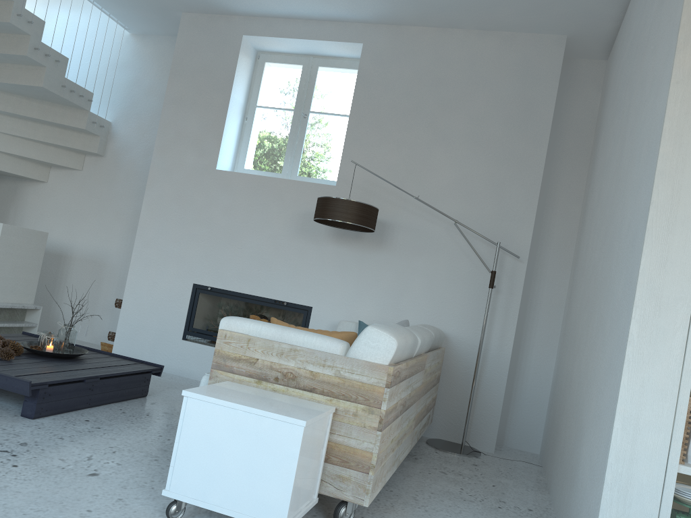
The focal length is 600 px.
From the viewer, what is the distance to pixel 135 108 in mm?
6171

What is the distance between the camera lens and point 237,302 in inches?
201

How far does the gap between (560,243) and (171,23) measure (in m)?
4.18

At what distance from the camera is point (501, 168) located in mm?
4633

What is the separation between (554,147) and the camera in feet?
16.1

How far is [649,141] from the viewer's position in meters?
2.40

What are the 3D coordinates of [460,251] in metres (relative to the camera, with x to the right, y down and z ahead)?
(0.89, -0.12, 4.65)

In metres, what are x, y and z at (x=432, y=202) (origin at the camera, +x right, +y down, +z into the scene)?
(0.69, -0.51, 4.74)

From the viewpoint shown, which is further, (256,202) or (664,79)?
(256,202)

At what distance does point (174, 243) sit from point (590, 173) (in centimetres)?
351

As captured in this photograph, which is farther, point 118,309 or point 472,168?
point 118,309

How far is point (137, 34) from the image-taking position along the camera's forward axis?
6.25 meters

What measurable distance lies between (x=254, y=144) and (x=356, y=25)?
54.9 inches

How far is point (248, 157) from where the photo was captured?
18.2 ft

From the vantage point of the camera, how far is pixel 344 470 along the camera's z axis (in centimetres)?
245

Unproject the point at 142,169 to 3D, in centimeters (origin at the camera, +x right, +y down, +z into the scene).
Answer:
(-207, -99, 608)

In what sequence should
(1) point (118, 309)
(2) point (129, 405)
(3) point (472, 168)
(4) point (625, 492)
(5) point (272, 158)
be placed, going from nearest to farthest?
(4) point (625, 492)
(2) point (129, 405)
(3) point (472, 168)
(5) point (272, 158)
(1) point (118, 309)

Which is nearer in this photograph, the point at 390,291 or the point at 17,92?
the point at 390,291

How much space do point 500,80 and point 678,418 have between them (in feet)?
10.8

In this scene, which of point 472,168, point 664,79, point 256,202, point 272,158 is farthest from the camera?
point 272,158

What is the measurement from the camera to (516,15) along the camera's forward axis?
14.6ft

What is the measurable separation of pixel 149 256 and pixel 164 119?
1.26 metres

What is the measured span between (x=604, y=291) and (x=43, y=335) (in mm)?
3458
